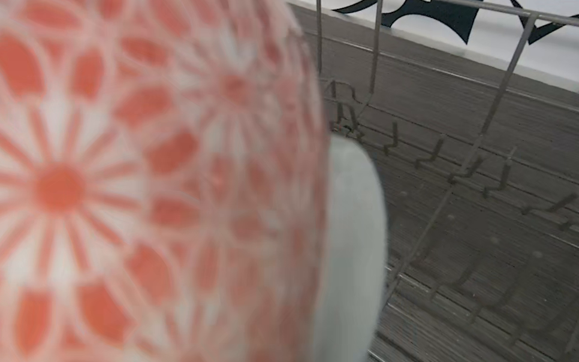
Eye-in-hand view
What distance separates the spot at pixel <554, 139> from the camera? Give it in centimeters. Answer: The spot at pixel <554, 139> sits about 46.2 cm away.
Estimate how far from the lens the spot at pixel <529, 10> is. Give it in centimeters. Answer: That's 50.1 cm.
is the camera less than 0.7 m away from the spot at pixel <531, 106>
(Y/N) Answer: Y
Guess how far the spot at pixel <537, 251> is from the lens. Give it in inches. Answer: Around 15.8 in.
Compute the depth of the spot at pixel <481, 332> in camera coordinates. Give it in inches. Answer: About 14.5 in from the camera.
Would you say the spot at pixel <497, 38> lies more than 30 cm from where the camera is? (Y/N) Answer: Y
